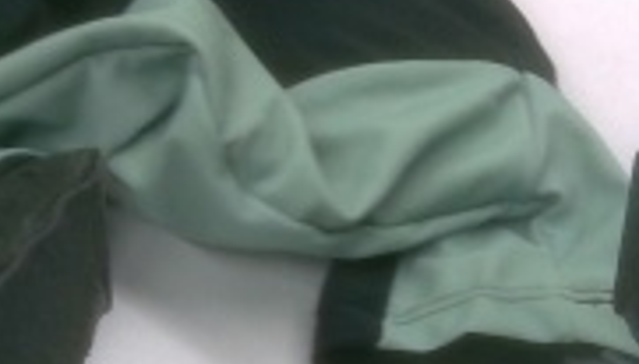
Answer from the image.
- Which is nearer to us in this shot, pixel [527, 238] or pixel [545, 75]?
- pixel [527, 238]
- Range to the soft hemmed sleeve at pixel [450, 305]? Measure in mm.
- 193 mm
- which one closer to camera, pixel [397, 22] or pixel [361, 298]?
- pixel [361, 298]
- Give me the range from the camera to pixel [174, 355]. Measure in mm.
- 199 mm
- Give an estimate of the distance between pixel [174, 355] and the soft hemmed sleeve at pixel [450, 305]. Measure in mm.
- 71 mm
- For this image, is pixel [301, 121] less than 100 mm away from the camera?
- no
